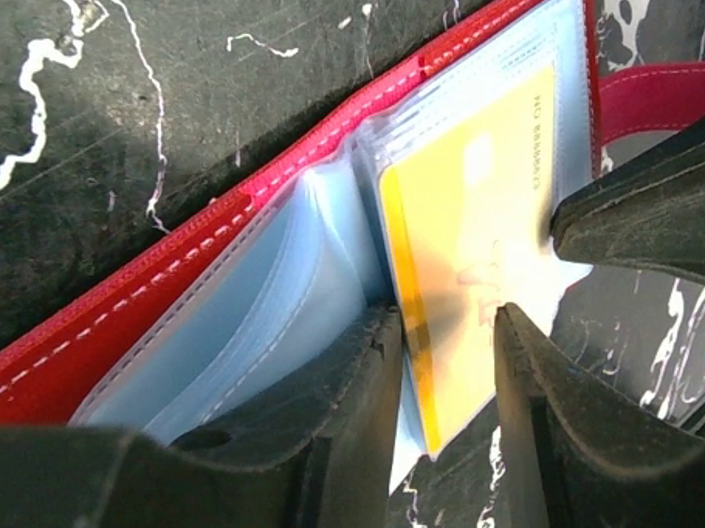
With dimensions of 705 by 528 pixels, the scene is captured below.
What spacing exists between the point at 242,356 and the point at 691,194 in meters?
0.102

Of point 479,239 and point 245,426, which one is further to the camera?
point 479,239

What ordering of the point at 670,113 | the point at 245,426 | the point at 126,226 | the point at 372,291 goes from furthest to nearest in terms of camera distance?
1. the point at 670,113
2. the point at 372,291
3. the point at 126,226
4. the point at 245,426

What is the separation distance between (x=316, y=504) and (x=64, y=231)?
0.056 m

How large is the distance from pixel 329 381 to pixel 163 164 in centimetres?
4.1

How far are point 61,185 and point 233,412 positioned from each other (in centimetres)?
3.9

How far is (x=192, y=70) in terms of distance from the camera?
10.2cm

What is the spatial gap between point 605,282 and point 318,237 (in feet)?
0.504

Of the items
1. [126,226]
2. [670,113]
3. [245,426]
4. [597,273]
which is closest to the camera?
[245,426]

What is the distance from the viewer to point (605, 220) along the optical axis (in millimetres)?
153

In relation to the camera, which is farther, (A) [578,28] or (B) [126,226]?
(A) [578,28]

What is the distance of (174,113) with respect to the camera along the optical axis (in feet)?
0.337

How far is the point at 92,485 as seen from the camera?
0.035m

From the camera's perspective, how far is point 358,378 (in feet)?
0.330

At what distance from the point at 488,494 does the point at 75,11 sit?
20.3cm

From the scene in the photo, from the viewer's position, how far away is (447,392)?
165 mm

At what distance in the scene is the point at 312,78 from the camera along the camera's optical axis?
11.6cm

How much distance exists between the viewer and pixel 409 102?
4.94 inches

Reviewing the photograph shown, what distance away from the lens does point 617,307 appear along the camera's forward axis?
0.254 metres

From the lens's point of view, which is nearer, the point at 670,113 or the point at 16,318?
the point at 16,318

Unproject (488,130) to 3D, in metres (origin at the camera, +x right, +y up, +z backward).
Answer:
(0.029, 0.028, -0.136)

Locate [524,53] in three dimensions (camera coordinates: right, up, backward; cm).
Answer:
(3.7, 4.5, -13.9)

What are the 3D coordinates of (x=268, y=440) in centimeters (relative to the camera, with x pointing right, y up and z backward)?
(-0.9, -1.9, -7.7)
